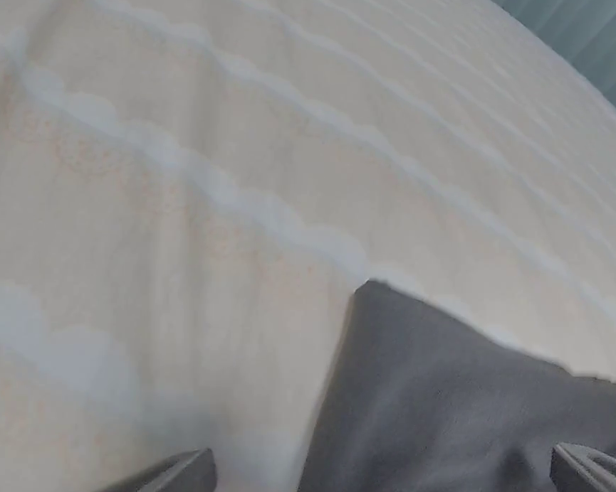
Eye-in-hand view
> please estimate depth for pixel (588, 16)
101.5cm
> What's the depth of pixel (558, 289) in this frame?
18.4cm
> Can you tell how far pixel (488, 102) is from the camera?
30.3cm
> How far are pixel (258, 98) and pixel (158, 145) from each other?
5.9cm
